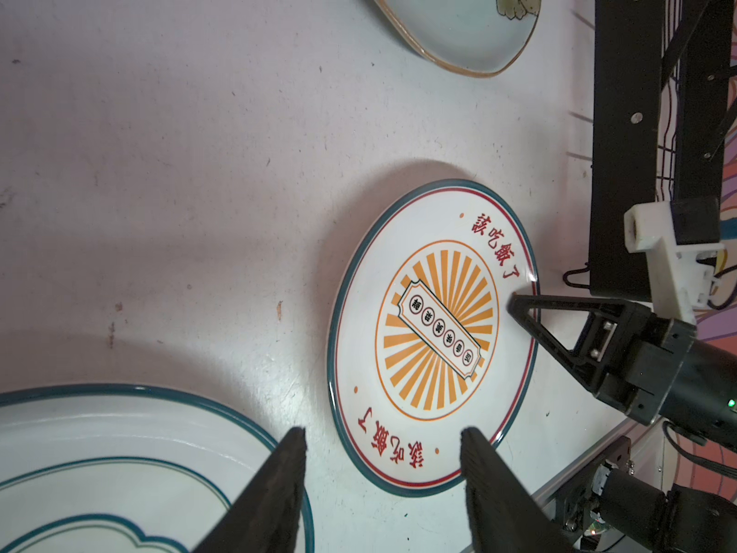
Now determine: the surface at 151,172 or the surface at 346,102, which is farther from the camera? Answer: the surface at 346,102
Not the pixel distance, the real one: how far is the surface at 20,374 from the surface at 304,509 in centimeters? Answer: around 12.7 centimeters
What distance is there between the surface at 151,172 and the surface at 574,208 in centimeters? Answer: around 36.9 centimeters
